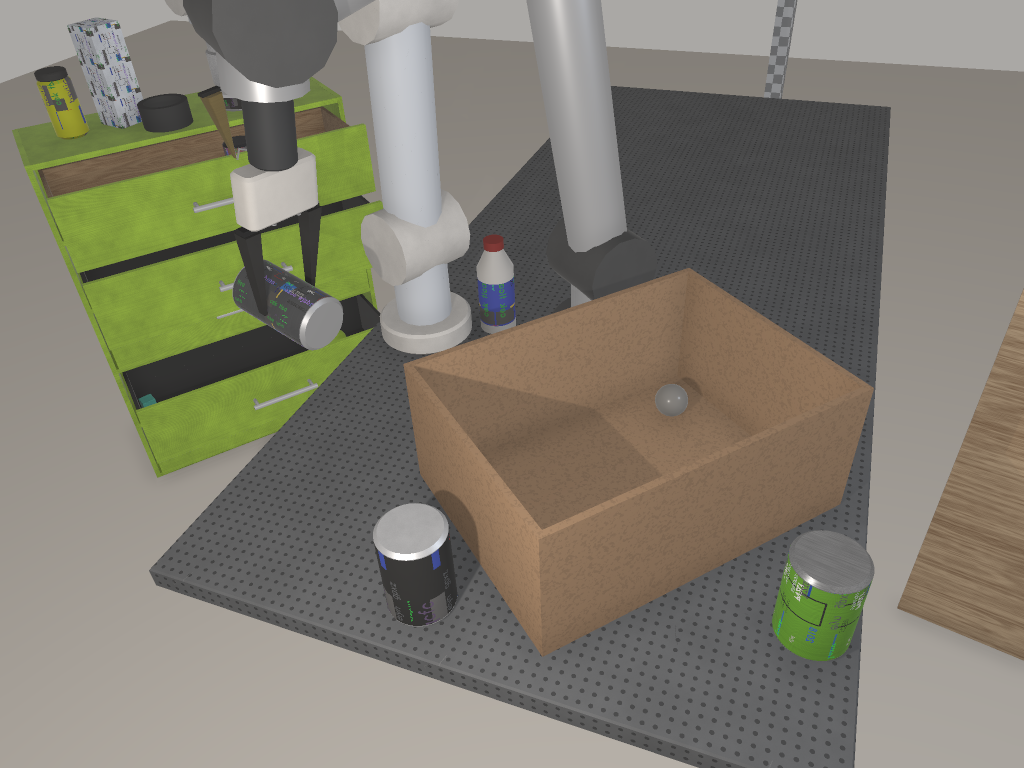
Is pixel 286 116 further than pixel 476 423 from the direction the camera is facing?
No

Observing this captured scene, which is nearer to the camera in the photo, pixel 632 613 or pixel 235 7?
pixel 235 7

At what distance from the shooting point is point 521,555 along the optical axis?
0.743 metres

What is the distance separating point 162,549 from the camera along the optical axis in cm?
185.5

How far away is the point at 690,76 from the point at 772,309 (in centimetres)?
361.0

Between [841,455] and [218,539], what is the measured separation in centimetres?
70.6

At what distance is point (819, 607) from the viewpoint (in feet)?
2.374

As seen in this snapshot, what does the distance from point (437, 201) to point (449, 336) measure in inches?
7.96

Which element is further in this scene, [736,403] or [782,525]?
[736,403]

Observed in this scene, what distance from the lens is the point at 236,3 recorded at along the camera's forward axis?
0.669 m

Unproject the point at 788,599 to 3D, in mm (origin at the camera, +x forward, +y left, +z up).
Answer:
(751, -258, -201)

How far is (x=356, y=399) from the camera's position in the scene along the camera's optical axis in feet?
3.702

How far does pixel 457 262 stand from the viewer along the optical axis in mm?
1431

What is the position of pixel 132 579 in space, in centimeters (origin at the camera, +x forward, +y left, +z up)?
(178.8, 84.3, -43.4)

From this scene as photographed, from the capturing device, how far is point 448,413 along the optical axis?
0.826 metres

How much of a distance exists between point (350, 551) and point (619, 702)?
0.341m

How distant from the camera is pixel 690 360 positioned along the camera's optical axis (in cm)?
109.4
